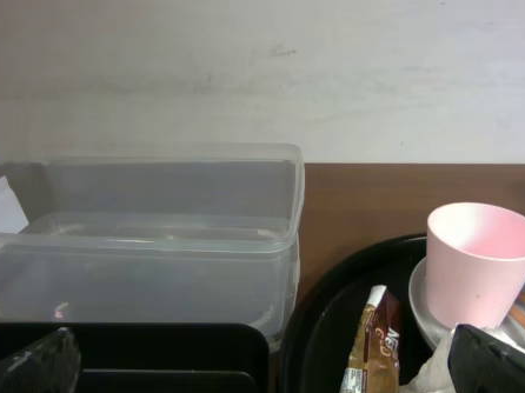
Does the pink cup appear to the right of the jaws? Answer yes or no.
Yes
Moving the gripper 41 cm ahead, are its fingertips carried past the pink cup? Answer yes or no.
Yes
